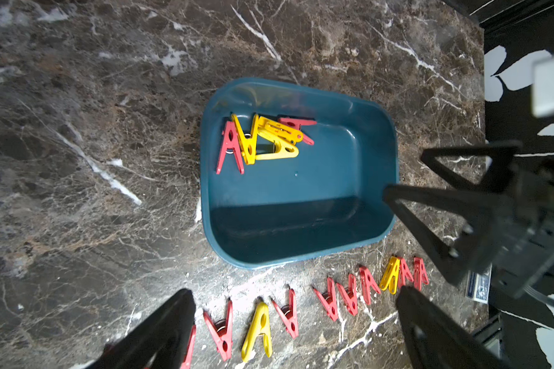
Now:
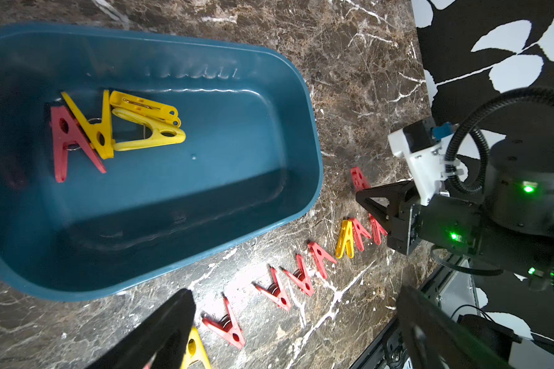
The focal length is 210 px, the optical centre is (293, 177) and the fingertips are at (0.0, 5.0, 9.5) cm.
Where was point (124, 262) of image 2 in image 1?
[245, 245]
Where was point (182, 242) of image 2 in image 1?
[281, 241]
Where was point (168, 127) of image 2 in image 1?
[291, 145]
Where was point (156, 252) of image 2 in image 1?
[265, 243]
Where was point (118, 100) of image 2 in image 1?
[264, 123]
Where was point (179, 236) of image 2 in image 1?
[278, 235]
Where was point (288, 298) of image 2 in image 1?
[336, 310]
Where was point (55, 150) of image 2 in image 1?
[221, 151]
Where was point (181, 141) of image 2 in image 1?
[295, 156]
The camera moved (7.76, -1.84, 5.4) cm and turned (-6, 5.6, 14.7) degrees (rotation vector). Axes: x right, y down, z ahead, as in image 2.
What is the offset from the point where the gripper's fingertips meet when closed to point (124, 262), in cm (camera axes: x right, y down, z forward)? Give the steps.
Same point in image 1: (245, 245)
Lens distortion: small
With the camera's turn undone = (245, 245) rotated by (6, -5.6, -14.7) degrees = (241, 235)
Parallax in x = 241 - 124 = 117 px
Pixels from centre = 241 - 293 = -52 px
Depth = (focal length · move right - pixels from centre · move ahead) / parallax = (210 · 7.76 - (-52) · 5.4) / 117 = (1629.6 - (-280.8)) / 117 = 1910.4 / 117 = 16.3 cm
Right of the camera ≈ -13.1 cm
Down from the camera ≈ 6.2 cm
Offset = (right, down, depth) - fingertips = (-13.1, 6.2, 16.3) - (0.0, 5.0, 9.5) = (-13.1, 1.2, 6.8) cm
Would the fingertips close on that exact spot? no
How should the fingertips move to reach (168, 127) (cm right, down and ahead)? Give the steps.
Same point in image 1: (291, 145)
Lens distortion: small
With the camera's turn undone = (291, 145) rotated by (6, -5.6, -14.7) degrees = (259, 126)
Parallax in x = 259 - 168 = 91 px
Pixels from centre = 259 - 293 = -34 px
Depth = (focal length · move right - pixels from centre · move ahead) / parallax = (210 · 7.76 - (-34) · 5.4) / 91 = (1629.6 - (-183.6)) / 91 = 1813.2 / 91 = 19.9 cm
Right of the camera ≈ -11.8 cm
Down from the camera ≈ -4.5 cm
Offset = (right, down, depth) - fingertips = (-11.8, -4.5, 19.9) - (0.0, 5.0, 9.5) = (-11.8, -9.5, 10.4) cm
Would the fingertips close on that exact spot? no
